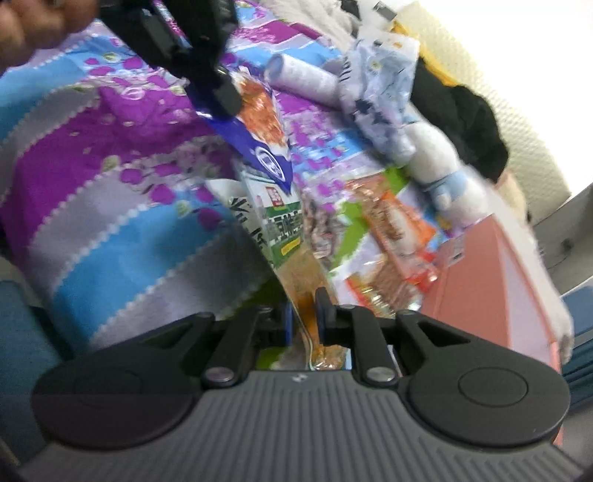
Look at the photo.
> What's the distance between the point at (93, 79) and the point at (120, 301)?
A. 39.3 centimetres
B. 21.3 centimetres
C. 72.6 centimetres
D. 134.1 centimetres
B.
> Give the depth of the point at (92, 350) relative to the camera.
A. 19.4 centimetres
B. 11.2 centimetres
B.
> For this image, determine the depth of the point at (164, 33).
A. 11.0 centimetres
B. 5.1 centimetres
A.
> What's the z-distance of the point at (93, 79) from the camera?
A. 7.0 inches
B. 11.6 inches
A.
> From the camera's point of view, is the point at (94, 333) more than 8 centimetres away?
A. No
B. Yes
B.
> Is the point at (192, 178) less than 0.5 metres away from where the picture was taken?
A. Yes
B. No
A.
